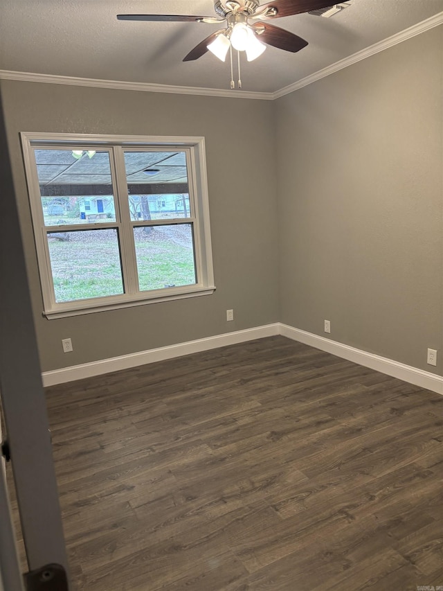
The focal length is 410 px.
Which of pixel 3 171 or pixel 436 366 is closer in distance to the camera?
pixel 3 171

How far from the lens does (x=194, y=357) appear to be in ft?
14.1

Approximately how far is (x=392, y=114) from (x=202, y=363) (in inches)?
108

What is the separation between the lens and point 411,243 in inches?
127

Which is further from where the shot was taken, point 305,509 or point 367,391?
point 367,391

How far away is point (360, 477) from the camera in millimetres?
2260

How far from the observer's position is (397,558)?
1.73 meters

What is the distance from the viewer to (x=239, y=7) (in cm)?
212

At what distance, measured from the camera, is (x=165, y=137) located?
397cm

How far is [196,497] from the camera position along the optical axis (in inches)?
86.4

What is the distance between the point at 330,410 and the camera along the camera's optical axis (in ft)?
9.89

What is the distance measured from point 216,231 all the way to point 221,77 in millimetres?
1433

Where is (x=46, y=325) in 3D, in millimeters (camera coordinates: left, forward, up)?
(1572, 3711, -274)

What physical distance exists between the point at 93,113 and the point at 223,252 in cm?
180

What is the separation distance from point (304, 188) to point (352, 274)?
106cm

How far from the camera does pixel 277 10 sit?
2039 millimetres

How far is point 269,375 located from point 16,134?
9.72 feet

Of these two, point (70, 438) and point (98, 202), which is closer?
point (70, 438)

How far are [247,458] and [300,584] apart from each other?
889 millimetres

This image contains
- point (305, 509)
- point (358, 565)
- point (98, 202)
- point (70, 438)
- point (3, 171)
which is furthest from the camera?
point (98, 202)

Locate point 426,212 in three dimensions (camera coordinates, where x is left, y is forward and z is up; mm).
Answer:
(-1533, 3082, 620)

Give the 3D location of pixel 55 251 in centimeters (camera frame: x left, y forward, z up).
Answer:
(151, 375, 40)

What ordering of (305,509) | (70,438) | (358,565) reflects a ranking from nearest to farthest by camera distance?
(358,565) < (305,509) < (70,438)
